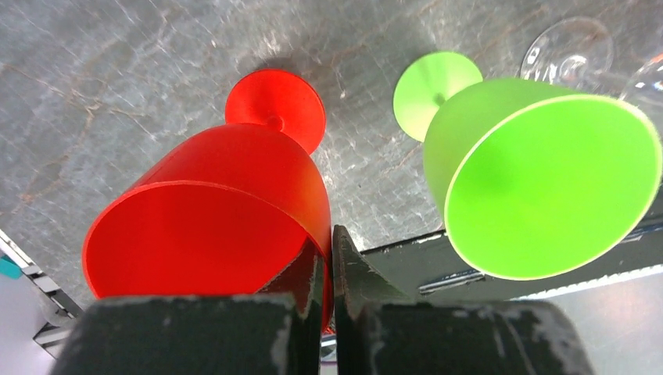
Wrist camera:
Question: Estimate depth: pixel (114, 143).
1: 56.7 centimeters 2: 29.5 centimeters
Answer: 2: 29.5 centimeters

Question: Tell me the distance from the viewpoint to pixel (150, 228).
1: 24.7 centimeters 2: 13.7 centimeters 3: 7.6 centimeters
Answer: 2: 13.7 centimeters

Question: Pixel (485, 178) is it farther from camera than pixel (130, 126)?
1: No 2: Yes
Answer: 1: No

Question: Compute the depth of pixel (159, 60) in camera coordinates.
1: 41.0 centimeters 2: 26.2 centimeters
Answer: 2: 26.2 centimeters

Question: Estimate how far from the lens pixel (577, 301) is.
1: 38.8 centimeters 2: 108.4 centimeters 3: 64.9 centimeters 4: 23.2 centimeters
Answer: 1: 38.8 centimeters

